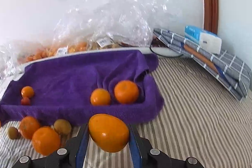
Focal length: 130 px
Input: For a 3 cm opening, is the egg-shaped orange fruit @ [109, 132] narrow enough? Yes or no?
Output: No.
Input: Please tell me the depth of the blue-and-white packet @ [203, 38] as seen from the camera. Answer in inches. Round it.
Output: I'd estimate 11 in.
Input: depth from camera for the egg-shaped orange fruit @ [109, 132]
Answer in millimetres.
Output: 101 mm or so.
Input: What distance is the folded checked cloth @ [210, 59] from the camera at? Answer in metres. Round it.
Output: That's 0.22 m.
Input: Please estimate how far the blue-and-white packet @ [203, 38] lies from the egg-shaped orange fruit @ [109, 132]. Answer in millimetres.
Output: That's roughly 378 mm.
